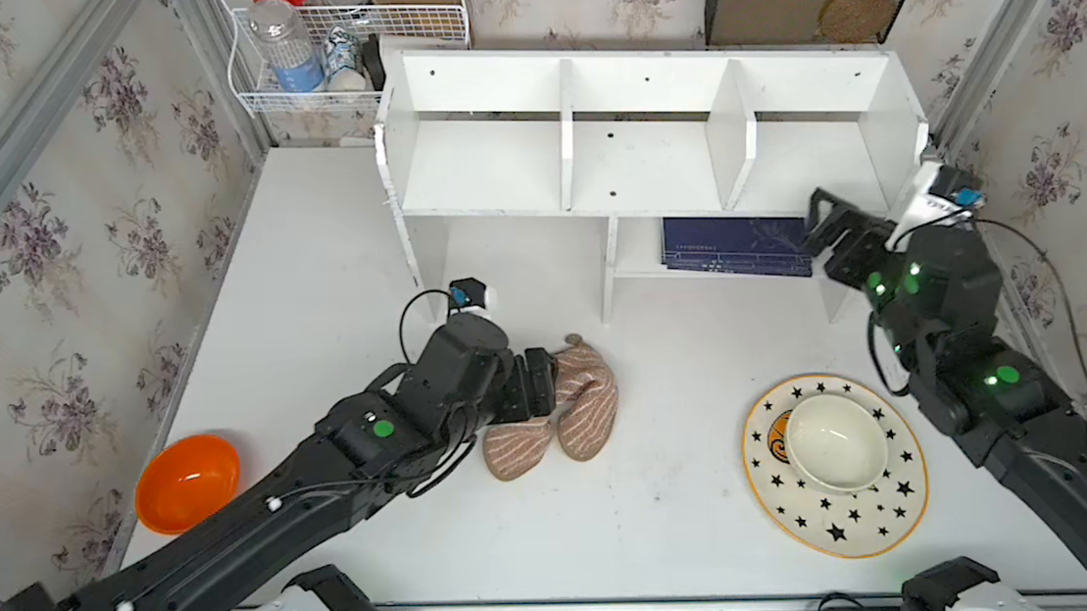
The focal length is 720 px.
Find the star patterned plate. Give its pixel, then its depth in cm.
(869, 523), 82.1 cm
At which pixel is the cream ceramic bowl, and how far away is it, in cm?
(835, 441), 87.9 cm
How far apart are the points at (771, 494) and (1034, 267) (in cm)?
56.6
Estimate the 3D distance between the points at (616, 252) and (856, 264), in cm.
29.7
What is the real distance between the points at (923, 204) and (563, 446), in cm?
49.8
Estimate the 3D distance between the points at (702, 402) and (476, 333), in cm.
42.0
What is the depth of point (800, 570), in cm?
81.3
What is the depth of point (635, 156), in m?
0.874
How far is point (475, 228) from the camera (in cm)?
112.5
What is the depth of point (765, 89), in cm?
85.6
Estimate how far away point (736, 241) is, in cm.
91.2
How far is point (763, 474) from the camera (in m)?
0.858
